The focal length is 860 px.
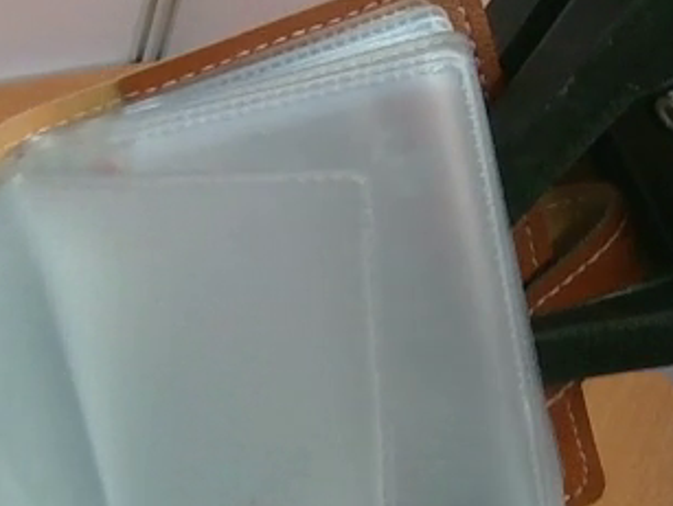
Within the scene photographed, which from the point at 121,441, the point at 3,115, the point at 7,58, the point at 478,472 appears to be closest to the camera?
the point at 121,441

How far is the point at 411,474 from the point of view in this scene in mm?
131

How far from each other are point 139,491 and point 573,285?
0.08m

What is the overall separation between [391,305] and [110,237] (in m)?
0.04

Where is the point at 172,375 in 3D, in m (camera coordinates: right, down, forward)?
(-0.022, 0.016, 0.114)

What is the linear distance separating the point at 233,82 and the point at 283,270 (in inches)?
1.13

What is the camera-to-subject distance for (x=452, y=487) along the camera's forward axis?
0.434 ft

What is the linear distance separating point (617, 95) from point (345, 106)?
0.04 meters

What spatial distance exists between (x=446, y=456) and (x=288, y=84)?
0.06 meters

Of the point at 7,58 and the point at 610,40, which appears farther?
the point at 7,58

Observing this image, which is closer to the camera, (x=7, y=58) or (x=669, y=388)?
(x=669, y=388)

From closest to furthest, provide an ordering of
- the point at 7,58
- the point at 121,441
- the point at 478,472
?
the point at 121,441 < the point at 478,472 < the point at 7,58

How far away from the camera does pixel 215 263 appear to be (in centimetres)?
11.6

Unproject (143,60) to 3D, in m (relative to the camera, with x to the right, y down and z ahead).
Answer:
(-0.215, -0.214, 0.940)

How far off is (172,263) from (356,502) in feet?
0.14

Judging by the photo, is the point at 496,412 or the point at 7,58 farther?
the point at 7,58

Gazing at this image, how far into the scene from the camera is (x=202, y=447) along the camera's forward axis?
0.11 meters

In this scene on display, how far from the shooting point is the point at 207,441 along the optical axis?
11.4 cm

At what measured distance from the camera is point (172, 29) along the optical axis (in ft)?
3.04

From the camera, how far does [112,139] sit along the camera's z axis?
0.388 ft

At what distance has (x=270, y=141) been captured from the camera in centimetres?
11.8

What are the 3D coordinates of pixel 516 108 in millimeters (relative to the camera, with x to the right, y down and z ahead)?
(26, -21, 129)

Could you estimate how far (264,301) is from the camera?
0.383 feet
